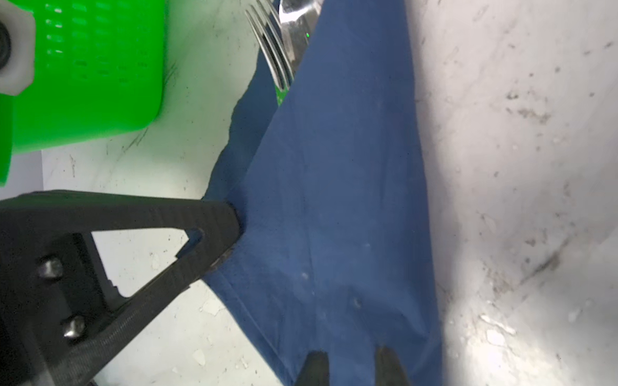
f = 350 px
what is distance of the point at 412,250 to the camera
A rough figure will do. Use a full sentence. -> The point at 412,250 sits 125mm from the camera.
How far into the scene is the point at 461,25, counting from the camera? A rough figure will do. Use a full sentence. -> In this image, the depth of the point at 461,25 is roughly 111mm.
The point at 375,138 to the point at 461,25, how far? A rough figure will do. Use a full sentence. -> From the point at 375,138 to the point at 461,25 it is 46mm.
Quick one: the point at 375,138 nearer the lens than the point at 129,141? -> yes
